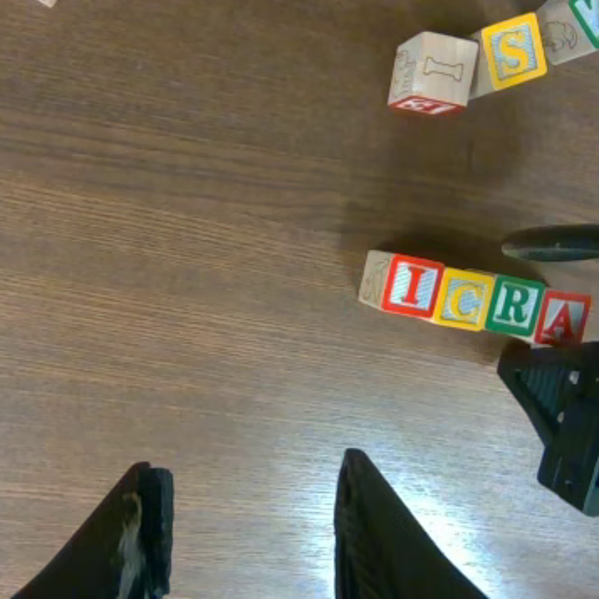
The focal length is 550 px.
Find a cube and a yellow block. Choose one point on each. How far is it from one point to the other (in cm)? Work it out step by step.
Cube: at (403, 279), depth ≈ 27.7 cm
Yellow block: at (465, 291), depth ≈ 28.3 cm
Difference in the image plane ≈ 3.5 cm
Depth difference = 28.3 − 27.7 = 0.6 cm
Distance = √(difference in the image plane² + depth difference²) = √(3.5² + 0.6²) = 3.6 cm
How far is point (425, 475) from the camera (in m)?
0.331
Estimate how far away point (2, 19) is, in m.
0.257
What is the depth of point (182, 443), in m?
0.304
